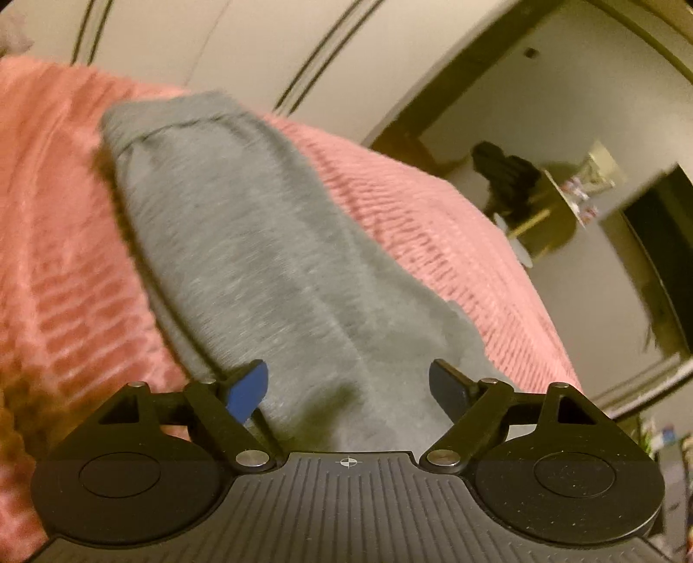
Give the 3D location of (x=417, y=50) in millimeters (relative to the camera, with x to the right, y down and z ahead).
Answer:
(268, -931, 1035)

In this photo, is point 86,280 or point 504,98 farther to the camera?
point 504,98

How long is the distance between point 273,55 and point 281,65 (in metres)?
0.055

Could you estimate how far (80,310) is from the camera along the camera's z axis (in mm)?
122

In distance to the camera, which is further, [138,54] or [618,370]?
[618,370]

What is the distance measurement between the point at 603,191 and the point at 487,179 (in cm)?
74.0

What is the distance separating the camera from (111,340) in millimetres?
127

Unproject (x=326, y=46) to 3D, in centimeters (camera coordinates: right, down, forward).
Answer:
(-8.0, -82.7, 91.3)

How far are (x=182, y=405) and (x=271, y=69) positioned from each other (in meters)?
1.156

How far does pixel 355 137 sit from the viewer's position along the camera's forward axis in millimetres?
1378

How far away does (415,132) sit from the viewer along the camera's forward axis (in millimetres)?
2422

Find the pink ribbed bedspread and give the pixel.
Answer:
[432,225]

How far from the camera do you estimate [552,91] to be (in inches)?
60.73

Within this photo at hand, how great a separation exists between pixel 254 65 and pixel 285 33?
0.492 feet

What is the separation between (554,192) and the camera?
144.6 centimetres

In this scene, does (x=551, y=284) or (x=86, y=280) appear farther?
(x=551, y=284)

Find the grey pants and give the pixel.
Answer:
(260,260)

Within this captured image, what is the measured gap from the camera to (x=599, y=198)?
145.2 cm

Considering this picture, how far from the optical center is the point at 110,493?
4.0 cm
